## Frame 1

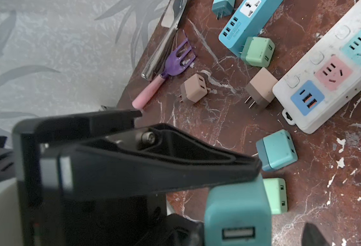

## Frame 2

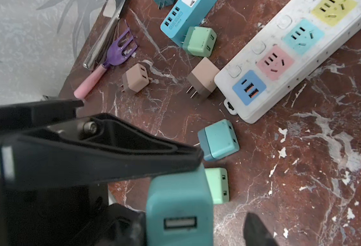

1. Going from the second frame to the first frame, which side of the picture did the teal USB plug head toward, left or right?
Right
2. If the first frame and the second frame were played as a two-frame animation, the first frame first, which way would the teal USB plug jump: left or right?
Left
